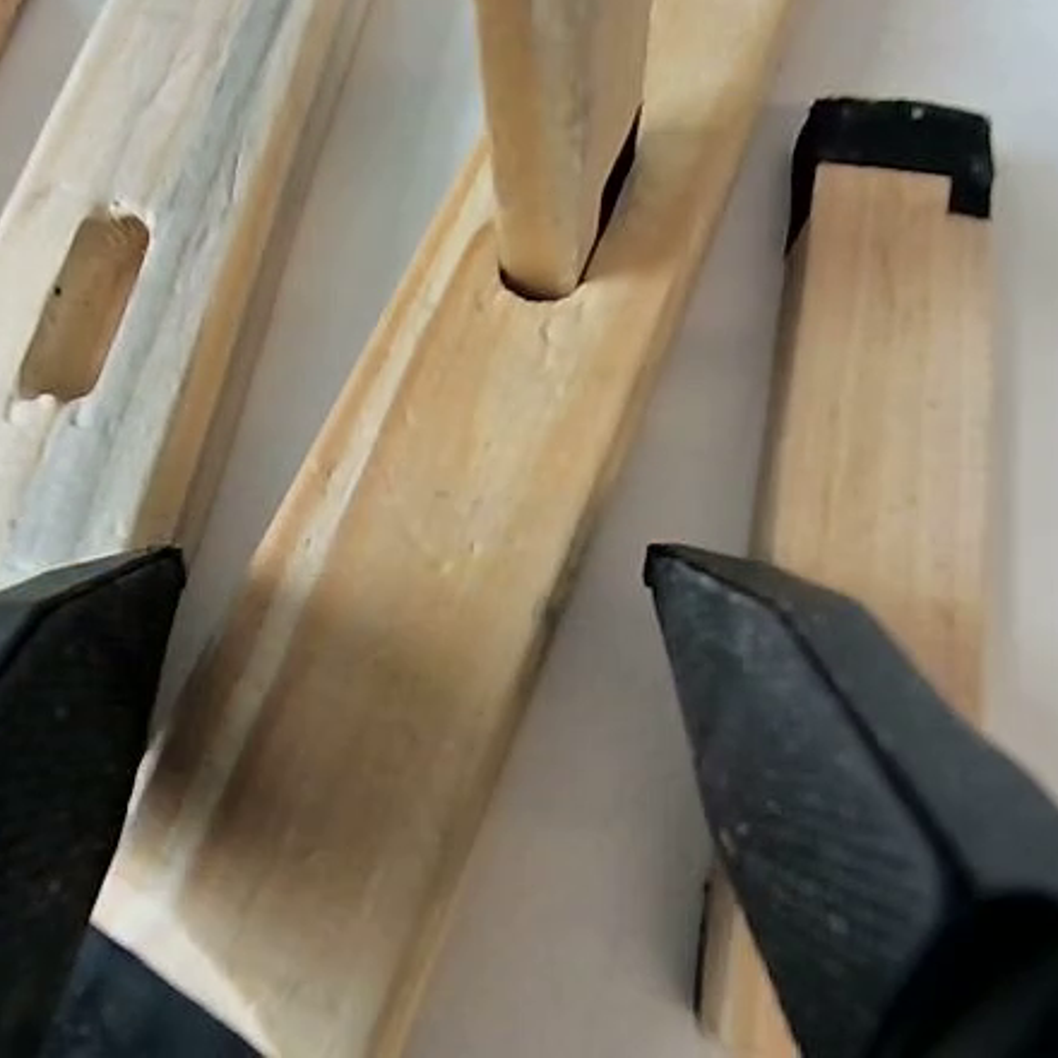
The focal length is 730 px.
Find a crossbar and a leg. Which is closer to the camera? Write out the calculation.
Crossbar: pixel (554, 46), depth ≈ 7.2 cm
Leg: pixel (467, 421), depth ≈ 10.2 cm
Comparison: 7.2 < 10.2
Closer to the camera: crossbar
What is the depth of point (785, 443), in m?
0.103
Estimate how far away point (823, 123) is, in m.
0.121
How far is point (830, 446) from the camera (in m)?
0.102
